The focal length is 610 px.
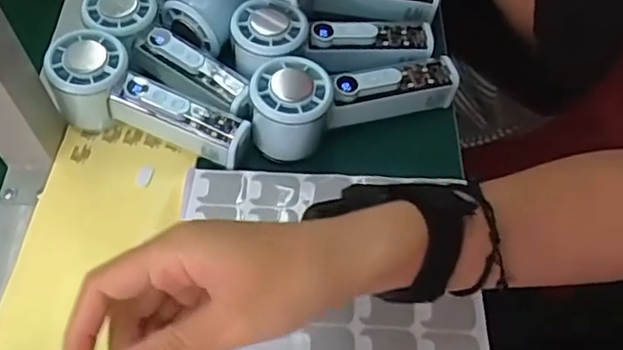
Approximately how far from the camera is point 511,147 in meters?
0.842

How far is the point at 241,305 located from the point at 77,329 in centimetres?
7.2

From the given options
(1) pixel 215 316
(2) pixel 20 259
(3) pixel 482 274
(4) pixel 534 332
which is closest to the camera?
(1) pixel 215 316

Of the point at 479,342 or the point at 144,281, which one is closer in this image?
the point at 144,281

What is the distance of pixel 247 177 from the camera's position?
1.430 feet

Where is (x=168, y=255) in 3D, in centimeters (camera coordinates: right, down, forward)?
(-6.1, 3.4, 26.1)

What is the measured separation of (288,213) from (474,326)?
138 mm

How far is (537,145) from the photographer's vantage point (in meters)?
0.841

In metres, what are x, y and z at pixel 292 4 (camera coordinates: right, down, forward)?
(-0.014, -0.125, 0.446)

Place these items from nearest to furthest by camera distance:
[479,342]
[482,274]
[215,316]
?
[215,316] < [482,274] < [479,342]

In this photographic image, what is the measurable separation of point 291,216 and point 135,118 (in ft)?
0.443

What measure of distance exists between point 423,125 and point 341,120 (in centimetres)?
7.5

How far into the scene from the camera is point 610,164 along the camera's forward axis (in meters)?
0.362

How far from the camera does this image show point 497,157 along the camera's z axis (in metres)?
0.849

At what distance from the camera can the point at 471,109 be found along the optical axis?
73.1 cm

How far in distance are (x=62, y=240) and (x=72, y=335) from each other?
20.2cm

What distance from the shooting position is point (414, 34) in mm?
488

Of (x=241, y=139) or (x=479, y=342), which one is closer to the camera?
(x=479, y=342)

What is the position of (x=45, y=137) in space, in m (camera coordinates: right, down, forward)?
(-0.197, -0.027, 0.439)

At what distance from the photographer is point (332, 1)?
505mm

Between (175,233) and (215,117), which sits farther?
(215,117)

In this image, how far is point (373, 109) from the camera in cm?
45.8

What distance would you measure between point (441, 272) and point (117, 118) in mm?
265
